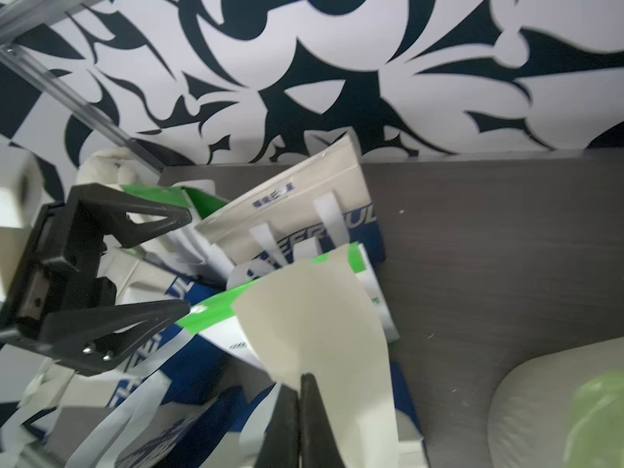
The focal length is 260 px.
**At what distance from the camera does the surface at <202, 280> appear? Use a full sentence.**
The camera is separated from the surface at <202, 280> by 18.4 inches.

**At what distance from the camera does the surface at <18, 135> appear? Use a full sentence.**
The camera is separated from the surface at <18, 135> by 21.8 inches.

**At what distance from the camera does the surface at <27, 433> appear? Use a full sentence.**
The camera is separated from the surface at <27, 433> by 23.6 inches.

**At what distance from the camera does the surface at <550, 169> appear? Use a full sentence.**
The camera is separated from the surface at <550, 169> by 17.6 inches.

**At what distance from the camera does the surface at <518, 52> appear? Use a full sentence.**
The camera is separated from the surface at <518, 52> by 14.0 inches.

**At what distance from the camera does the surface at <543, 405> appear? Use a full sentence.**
The camera is separated from the surface at <543, 405> by 8.9 inches.

